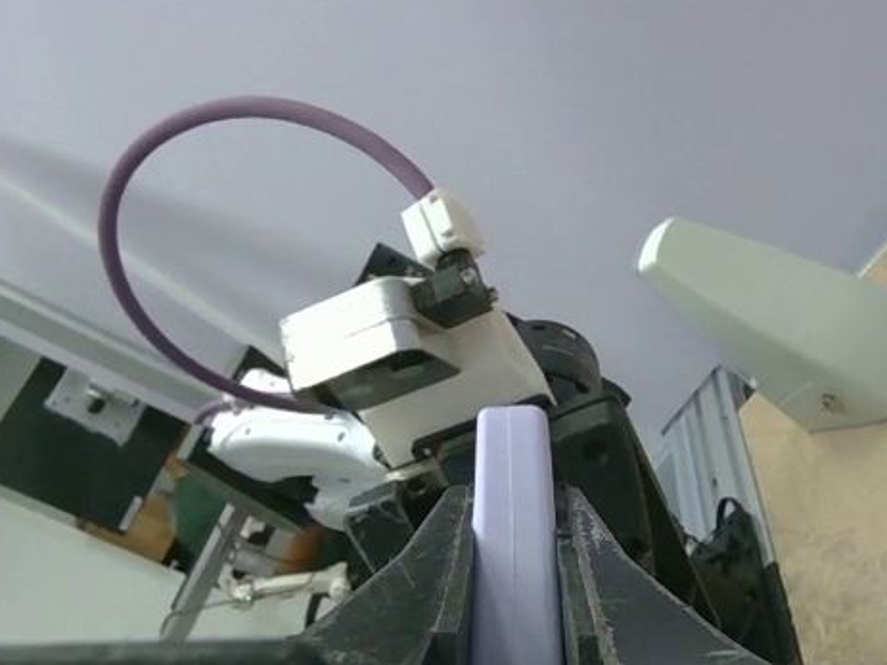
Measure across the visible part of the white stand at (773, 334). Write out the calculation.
Real size ~ 9.5 cm
Opposite edges: (756, 382), (800, 260)
Apparent size = sqrt((800 - 756)**2 + (382 - 260)**2) = 130 px
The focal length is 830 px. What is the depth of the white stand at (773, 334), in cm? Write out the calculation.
Distance = focal length * real size / apparent size = 830 * 9.5 / 130 = 60.7 cm
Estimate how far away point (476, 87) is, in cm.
72.0
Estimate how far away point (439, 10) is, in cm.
68.7
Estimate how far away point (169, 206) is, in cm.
88.6
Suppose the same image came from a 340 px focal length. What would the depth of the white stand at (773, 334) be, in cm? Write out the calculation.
Distance = focal length * real size / apparent size = 340 * 9.5 / 130 = 24.8 cm
